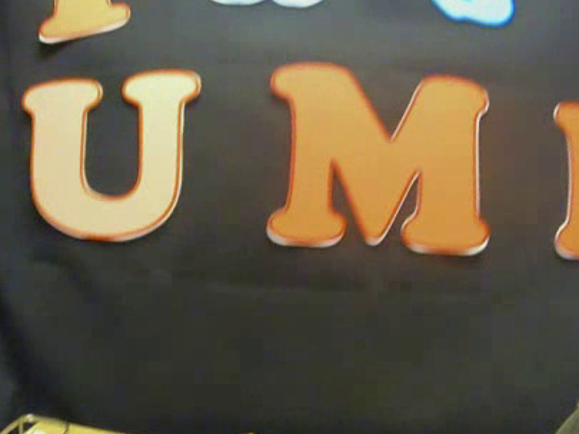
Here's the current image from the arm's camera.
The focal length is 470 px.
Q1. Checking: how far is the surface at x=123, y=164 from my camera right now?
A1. 26.1 in.

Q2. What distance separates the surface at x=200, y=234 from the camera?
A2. 26.3 in.

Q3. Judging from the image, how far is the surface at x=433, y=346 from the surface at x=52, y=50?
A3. 33.6 in.

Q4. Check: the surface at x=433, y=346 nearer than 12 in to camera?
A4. No.

